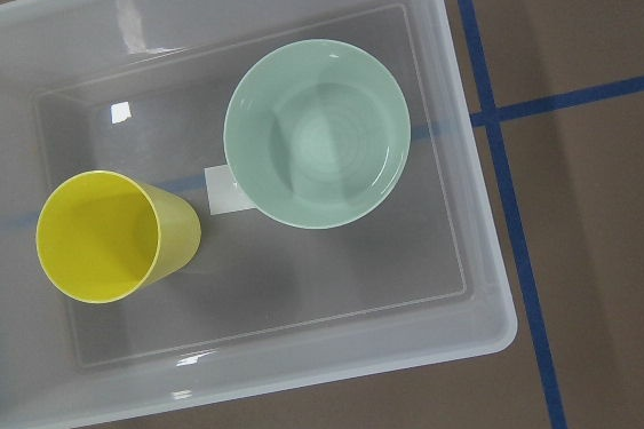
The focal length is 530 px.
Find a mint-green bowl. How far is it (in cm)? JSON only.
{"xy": [316, 128], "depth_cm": 38.0}
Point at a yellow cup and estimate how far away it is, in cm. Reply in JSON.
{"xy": [112, 232], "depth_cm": 36.2}
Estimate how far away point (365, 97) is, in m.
0.38
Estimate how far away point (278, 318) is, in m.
0.38
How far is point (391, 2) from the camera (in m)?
0.38
